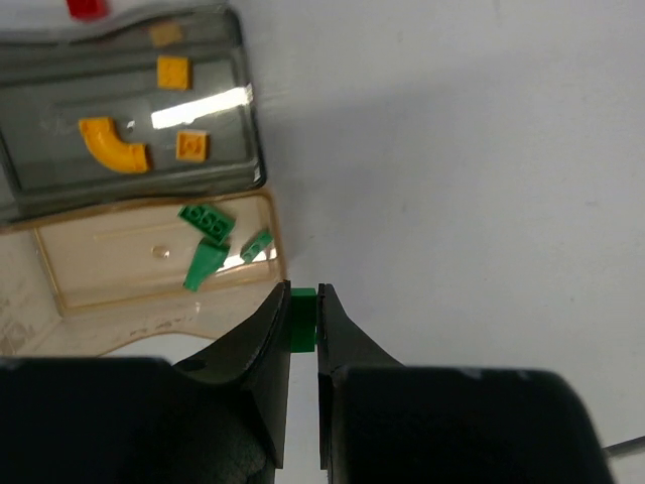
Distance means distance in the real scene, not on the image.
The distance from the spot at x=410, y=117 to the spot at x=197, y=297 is 18.7 cm.
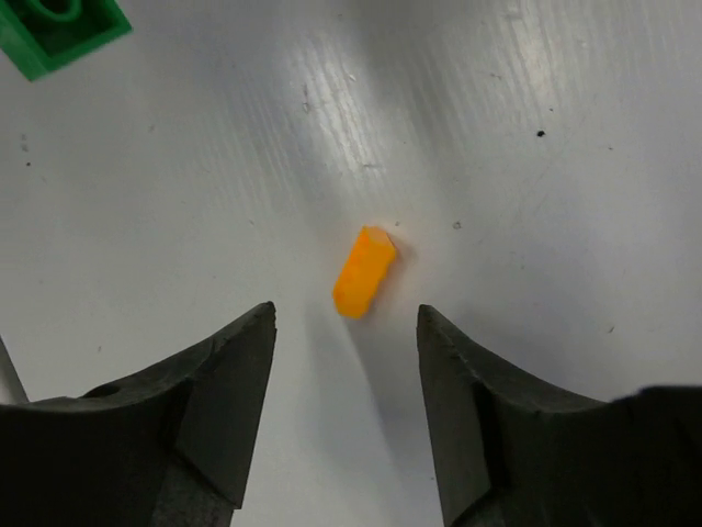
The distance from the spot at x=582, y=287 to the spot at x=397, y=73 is 10.0 cm.
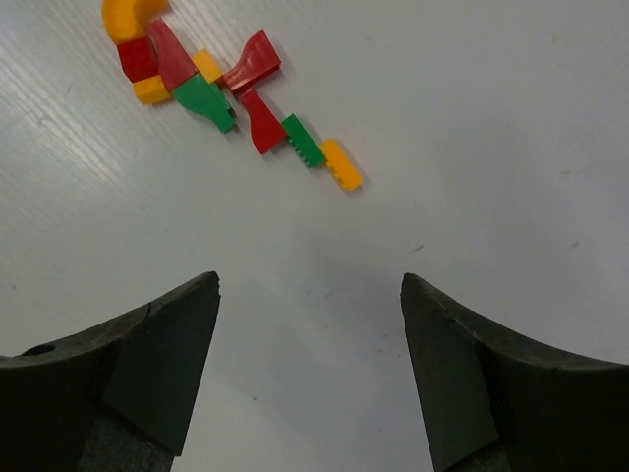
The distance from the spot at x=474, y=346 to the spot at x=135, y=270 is 21.2 cm.
